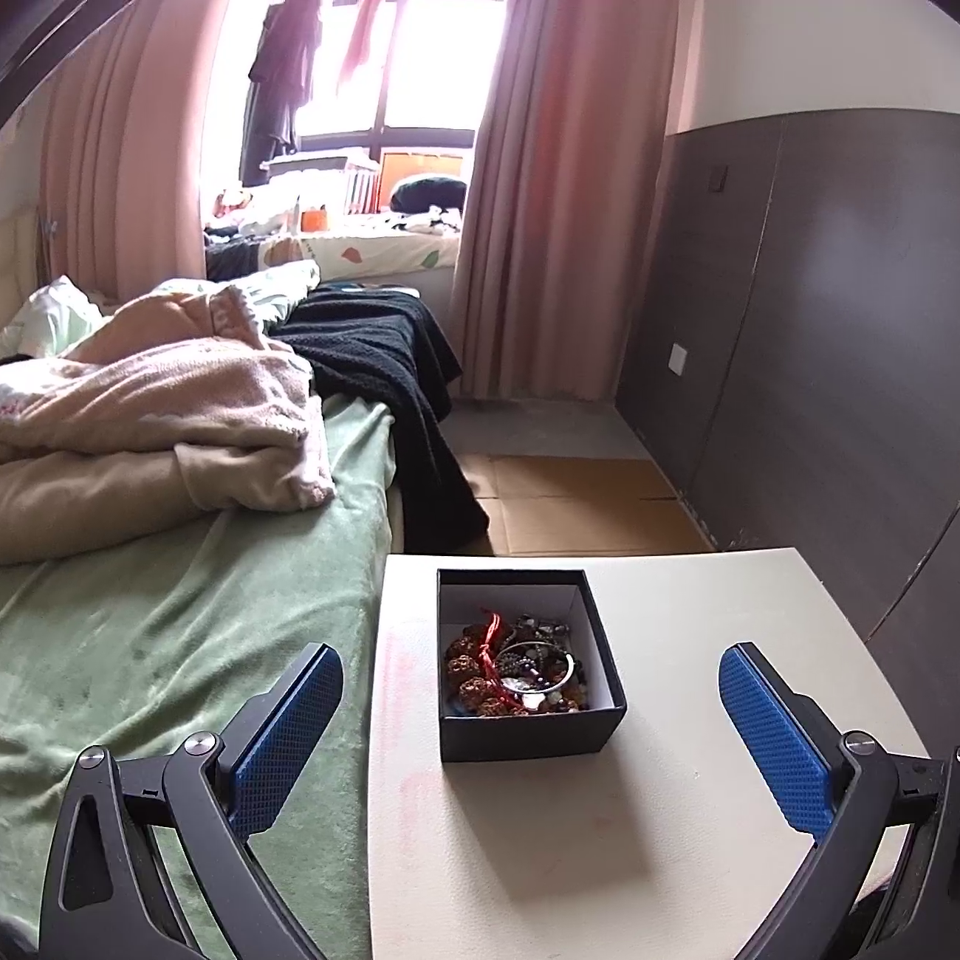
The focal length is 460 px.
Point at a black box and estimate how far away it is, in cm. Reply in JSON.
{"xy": [551, 594], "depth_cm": 31.9}
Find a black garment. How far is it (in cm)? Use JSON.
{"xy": [391, 361], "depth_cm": 69.5}
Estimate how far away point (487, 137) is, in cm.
105.0
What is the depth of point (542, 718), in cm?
21.6
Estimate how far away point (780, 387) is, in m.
0.875
